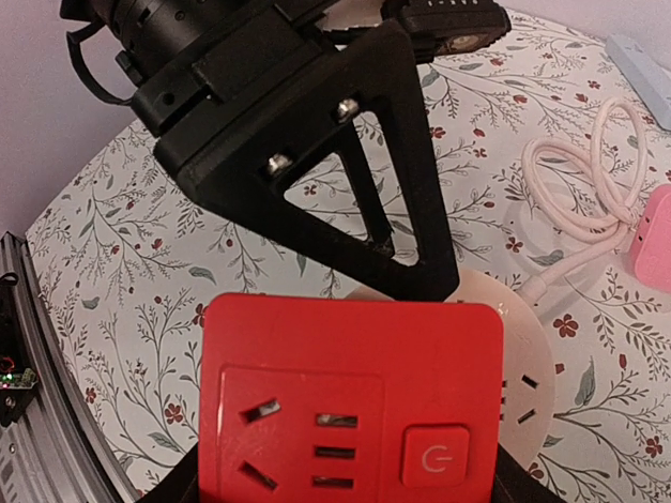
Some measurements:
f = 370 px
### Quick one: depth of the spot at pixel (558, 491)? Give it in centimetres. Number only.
15.0

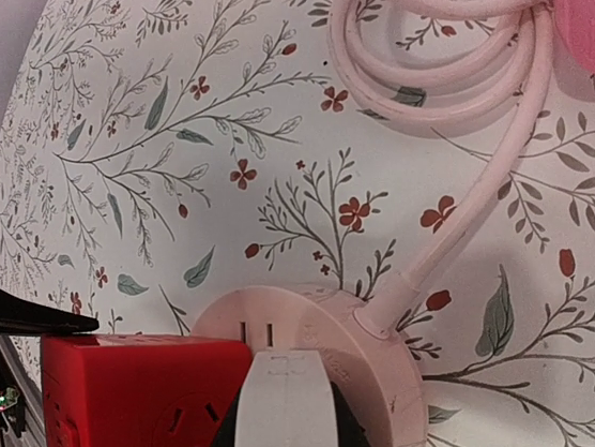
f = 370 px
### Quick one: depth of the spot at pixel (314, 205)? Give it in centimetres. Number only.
15.0

